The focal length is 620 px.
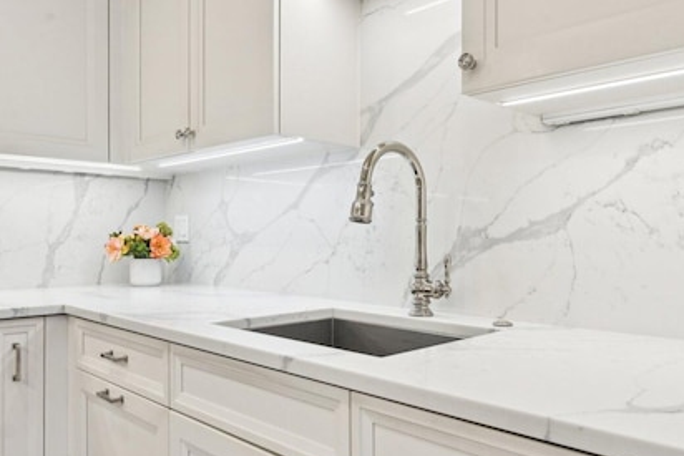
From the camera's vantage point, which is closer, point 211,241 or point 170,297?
point 170,297

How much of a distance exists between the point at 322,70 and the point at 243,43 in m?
0.25

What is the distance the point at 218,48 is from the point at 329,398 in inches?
50.2

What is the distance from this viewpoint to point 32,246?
99.1 inches

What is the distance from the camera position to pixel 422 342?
5.16 ft

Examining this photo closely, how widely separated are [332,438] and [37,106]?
1.80 meters

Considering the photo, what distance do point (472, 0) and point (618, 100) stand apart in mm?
363

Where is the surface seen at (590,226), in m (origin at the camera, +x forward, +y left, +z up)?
(1.35, -0.56, 0.00)

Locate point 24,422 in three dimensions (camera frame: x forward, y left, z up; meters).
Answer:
(1.94, 0.95, -0.58)

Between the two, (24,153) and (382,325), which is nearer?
(382,325)

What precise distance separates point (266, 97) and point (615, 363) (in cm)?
116

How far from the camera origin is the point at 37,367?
6.42 ft

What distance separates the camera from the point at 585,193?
1363 mm

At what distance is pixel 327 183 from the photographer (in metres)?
2.02

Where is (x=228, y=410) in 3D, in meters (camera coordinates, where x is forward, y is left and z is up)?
(1.32, 0.24, -0.38)

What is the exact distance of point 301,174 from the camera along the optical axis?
83.8 inches

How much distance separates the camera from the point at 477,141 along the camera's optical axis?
62.5 inches

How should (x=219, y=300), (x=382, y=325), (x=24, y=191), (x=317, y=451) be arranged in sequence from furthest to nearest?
(x=24, y=191)
(x=219, y=300)
(x=382, y=325)
(x=317, y=451)

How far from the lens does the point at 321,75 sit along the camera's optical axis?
6.00 ft

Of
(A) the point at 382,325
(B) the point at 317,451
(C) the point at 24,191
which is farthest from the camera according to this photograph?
(C) the point at 24,191

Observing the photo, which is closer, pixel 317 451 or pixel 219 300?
pixel 317 451

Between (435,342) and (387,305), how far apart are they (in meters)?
0.29

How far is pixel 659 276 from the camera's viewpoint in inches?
48.8
